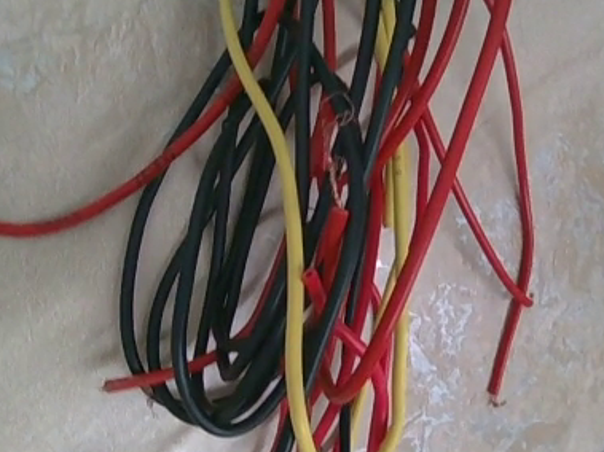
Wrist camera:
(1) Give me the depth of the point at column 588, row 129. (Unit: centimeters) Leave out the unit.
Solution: 23.4
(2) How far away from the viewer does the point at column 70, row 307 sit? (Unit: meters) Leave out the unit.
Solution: 0.156
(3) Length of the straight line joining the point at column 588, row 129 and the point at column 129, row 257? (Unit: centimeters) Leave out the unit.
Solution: 17.7
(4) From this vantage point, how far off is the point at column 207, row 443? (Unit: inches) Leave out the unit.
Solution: 6.8
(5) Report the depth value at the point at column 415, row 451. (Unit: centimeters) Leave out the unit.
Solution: 20.6
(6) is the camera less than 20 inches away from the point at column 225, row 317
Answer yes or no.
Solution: Yes
